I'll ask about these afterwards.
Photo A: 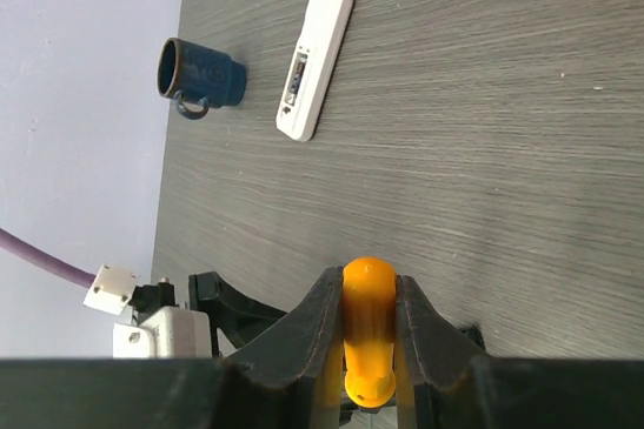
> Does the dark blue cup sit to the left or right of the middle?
left
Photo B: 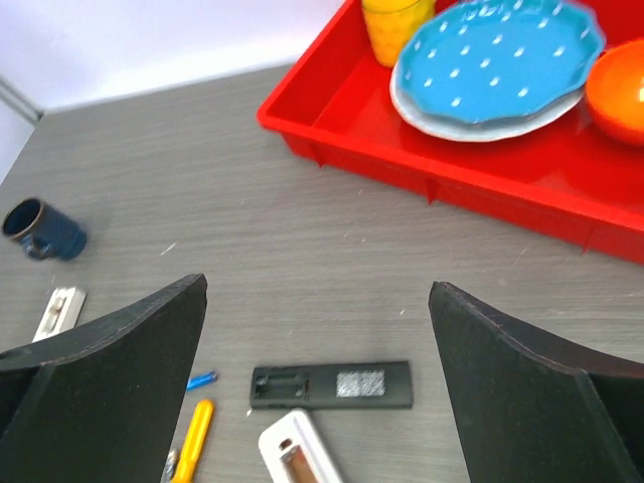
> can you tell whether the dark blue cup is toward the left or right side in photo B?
left
